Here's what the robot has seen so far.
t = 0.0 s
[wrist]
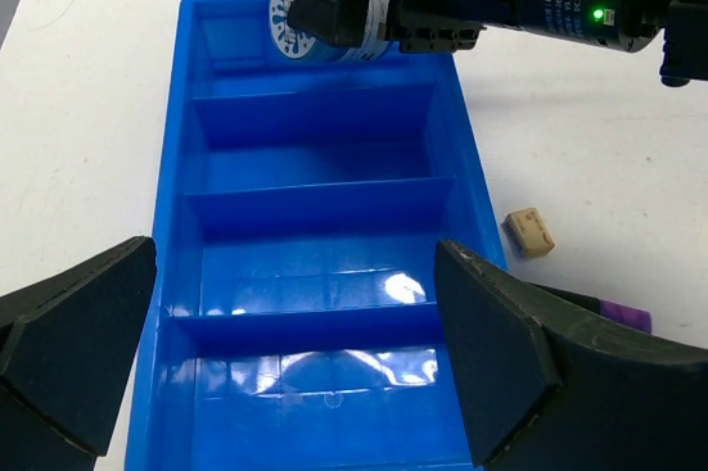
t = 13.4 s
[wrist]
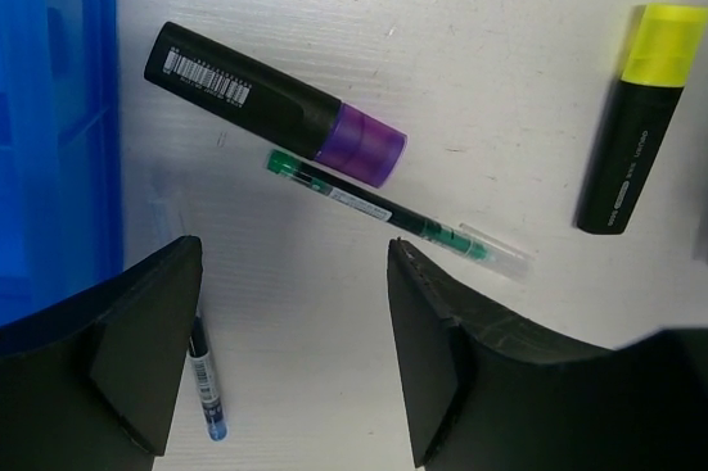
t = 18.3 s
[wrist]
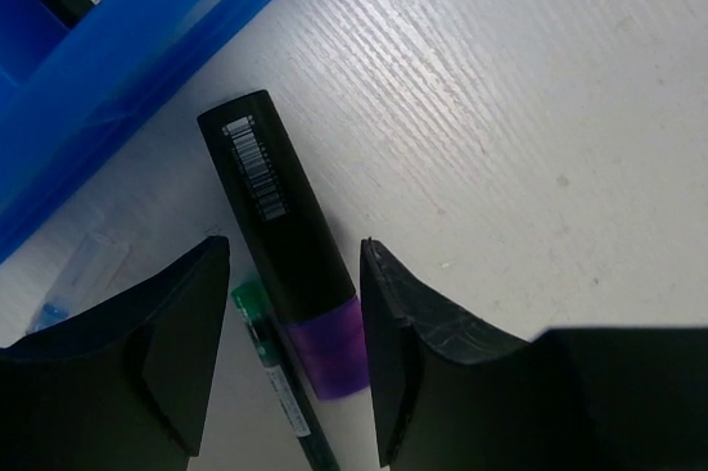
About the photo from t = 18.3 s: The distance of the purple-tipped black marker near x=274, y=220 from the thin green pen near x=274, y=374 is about 6 centimetres.
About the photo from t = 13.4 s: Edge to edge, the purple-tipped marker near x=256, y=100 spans 3 centimetres.
